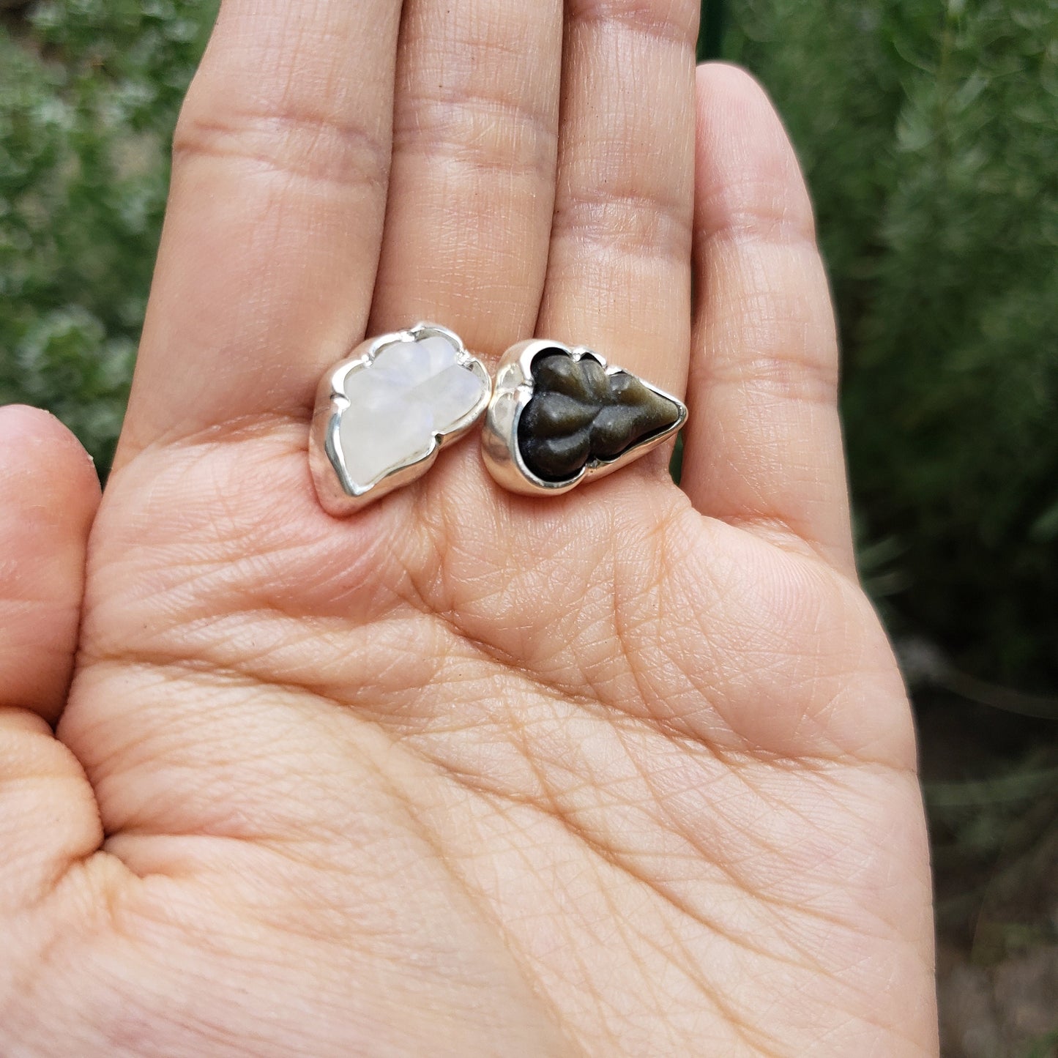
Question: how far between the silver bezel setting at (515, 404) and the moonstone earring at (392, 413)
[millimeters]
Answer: 11 millimeters.

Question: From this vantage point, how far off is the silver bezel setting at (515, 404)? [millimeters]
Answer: 142 millimeters.

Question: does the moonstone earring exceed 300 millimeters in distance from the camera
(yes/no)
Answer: No.

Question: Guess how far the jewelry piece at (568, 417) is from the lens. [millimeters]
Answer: 143 millimeters.

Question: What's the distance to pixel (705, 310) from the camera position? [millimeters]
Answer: 159 millimeters.

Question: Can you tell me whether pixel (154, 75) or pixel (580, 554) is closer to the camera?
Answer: Pixel (580, 554).

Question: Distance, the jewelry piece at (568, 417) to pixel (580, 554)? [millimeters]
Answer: 13 millimeters.

